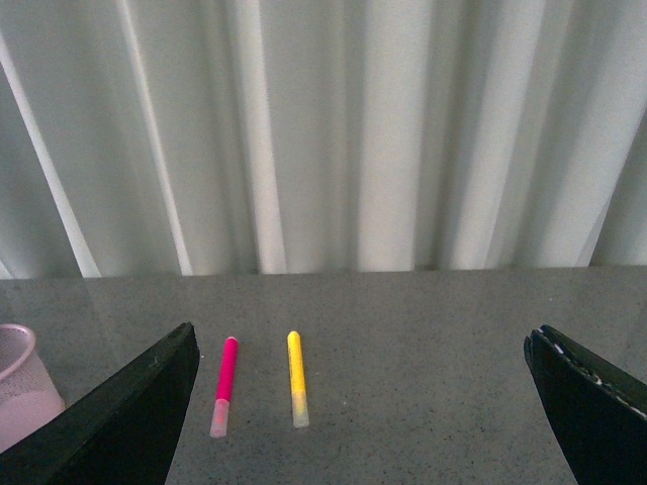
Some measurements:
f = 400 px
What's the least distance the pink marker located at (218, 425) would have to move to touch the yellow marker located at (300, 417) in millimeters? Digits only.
63
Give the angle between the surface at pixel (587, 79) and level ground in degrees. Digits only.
88
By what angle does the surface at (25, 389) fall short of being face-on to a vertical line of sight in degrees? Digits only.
79
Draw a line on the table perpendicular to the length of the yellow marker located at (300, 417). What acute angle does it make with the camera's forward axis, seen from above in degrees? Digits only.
83
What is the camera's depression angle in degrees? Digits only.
28
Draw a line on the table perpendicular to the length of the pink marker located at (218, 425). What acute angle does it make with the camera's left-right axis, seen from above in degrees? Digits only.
4
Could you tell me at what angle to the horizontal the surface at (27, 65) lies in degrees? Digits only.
86
